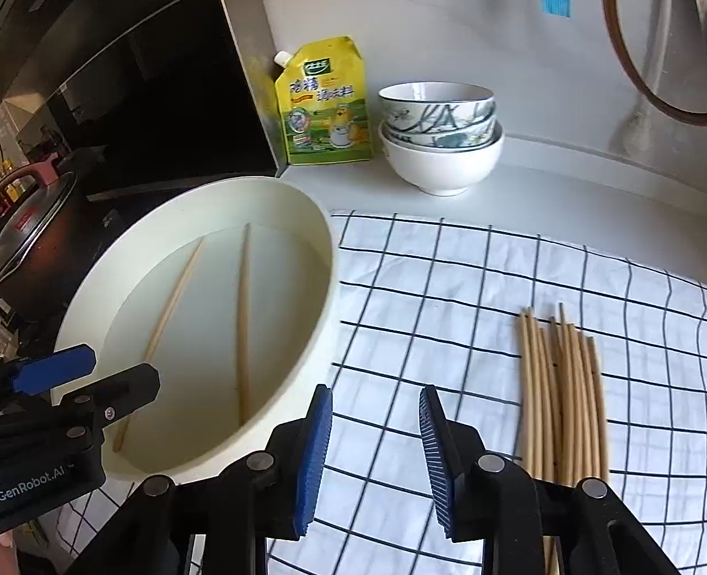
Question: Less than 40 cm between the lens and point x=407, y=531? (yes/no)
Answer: yes

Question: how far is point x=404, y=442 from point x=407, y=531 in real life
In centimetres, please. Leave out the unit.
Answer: 6.3

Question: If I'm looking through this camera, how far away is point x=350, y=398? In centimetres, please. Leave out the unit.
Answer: 24.6

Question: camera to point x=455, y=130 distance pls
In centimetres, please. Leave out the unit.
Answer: 28.6

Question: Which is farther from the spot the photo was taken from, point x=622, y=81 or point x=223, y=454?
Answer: point x=622, y=81

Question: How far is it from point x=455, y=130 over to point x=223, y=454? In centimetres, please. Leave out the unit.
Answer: 31.2

